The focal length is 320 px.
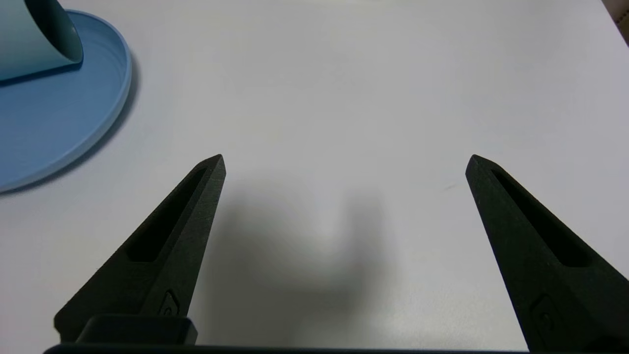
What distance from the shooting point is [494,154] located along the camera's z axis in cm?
26.0

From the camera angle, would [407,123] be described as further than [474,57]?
No

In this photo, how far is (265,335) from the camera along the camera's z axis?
19.9cm

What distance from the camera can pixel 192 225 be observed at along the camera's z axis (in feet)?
0.30

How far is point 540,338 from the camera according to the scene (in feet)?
0.25

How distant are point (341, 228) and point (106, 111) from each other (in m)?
0.22

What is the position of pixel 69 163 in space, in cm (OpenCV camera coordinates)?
(-18.9, -1.1, 24.1)

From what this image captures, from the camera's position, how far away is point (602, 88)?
29.4cm

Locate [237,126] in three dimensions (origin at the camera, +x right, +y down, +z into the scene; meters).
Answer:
(-0.068, -0.045, 0.272)

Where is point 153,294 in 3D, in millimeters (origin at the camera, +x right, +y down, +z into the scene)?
(-35, 24, 67)

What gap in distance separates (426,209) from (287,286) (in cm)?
11.6

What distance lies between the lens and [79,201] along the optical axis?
24.1cm

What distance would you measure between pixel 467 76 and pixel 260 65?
0.648 ft

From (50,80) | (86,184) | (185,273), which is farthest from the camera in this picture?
(50,80)

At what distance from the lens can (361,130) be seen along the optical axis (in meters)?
0.27

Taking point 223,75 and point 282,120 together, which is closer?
point 282,120

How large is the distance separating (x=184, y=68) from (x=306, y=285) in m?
0.23

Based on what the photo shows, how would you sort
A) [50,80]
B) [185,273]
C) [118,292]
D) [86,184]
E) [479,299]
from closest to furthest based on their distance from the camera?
[118,292], [185,273], [479,299], [86,184], [50,80]

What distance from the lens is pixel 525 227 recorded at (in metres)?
0.08

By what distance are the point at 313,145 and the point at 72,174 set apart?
0.19m

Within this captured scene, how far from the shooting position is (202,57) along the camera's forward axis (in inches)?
12.22

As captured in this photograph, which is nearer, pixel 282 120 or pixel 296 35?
pixel 282 120
